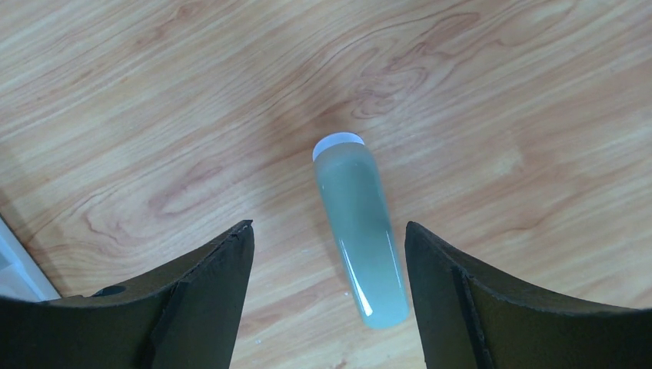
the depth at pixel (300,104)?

180 millimeters

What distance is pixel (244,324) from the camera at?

218 millimeters

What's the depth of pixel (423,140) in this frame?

188 millimeters

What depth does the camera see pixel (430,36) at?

173 millimeters

